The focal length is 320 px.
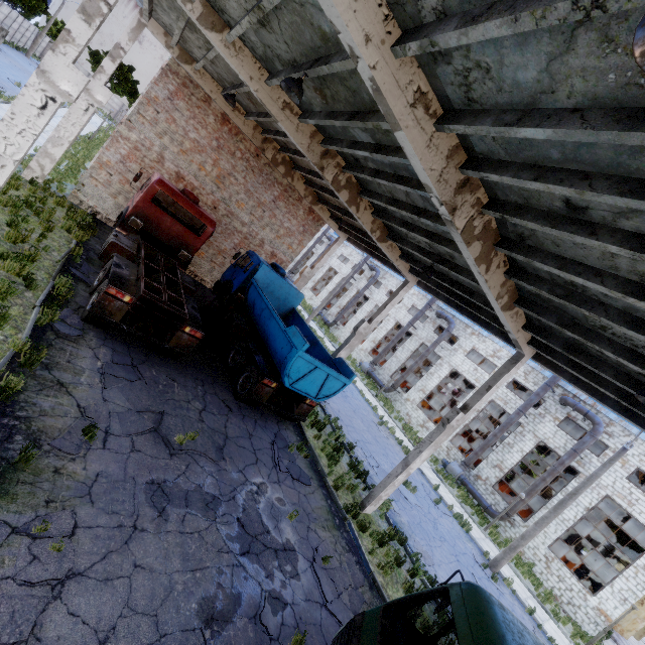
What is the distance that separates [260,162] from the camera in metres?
17.0

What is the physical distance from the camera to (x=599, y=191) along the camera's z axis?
3.94 m

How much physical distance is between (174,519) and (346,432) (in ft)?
37.2

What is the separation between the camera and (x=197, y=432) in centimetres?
781

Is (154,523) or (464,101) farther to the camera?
(154,523)

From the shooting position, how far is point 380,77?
442cm

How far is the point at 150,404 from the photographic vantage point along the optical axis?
782 cm

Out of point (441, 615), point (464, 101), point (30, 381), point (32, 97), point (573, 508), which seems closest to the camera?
point (464, 101)

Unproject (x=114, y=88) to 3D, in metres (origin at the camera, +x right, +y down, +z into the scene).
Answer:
(-38.21, -43.03, 59.22)

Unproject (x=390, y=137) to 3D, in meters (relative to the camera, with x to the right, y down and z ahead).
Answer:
(1.51, -4.12, 7.18)

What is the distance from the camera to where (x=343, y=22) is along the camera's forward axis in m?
3.95

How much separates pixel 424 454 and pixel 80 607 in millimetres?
9507

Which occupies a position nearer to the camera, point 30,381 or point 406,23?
point 406,23

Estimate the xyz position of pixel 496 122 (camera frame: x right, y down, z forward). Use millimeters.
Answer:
(2262, -2602, 4195)

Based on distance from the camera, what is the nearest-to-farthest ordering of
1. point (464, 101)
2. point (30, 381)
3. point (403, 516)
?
point (464, 101) < point (30, 381) < point (403, 516)

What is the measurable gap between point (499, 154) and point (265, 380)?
332 inches

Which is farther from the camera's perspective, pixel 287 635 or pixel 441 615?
pixel 441 615

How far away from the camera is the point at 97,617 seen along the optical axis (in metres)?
4.14

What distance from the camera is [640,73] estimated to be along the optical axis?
2824 mm

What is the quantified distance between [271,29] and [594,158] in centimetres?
661

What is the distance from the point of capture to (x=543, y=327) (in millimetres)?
8953

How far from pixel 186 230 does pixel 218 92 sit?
638cm

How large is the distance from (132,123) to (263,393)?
43.2 ft
